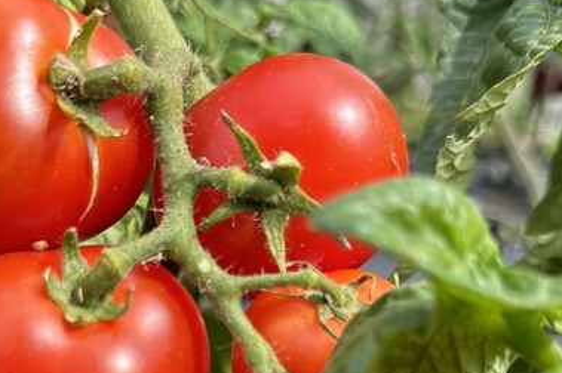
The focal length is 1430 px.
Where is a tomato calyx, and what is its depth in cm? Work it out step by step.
Location: (263, 191)
Endpoints: (226, 113), (285, 268)
Size in pixels = sqrt((285 - 226)**2 + (268 - 113)**2) = 166 px
Real size ~ 4.2 cm
Distance = focal length * real size / size in pixels = 1430 * 4.2 / 166 = 36.2 cm
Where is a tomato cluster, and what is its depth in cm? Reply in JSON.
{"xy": [150, 347], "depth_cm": 34.6}
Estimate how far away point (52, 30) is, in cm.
36.4
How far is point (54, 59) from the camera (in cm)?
35.8
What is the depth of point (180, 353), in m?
0.352
